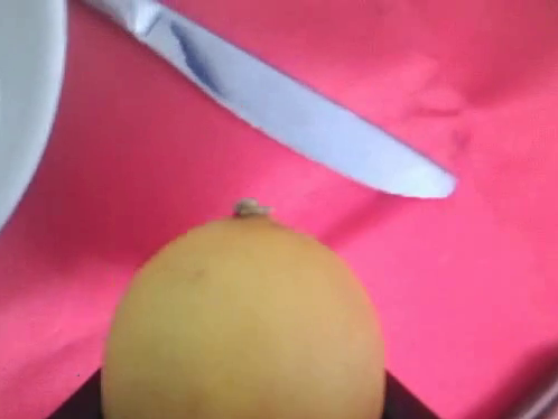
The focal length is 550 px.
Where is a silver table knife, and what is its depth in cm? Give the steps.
Location: (269, 100)
Edges: (252, 125), (282, 73)
Apparent size = sqrt((282 - 252)^2 + (125 - 73)^2) = 60 px
Real size: about 1.7 cm
Distance = focal length * real size / apparent size = 550 * 1.7 / 60 = 15.6 cm
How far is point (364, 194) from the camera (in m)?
0.16
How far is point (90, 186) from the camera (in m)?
0.15
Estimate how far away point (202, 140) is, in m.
0.16
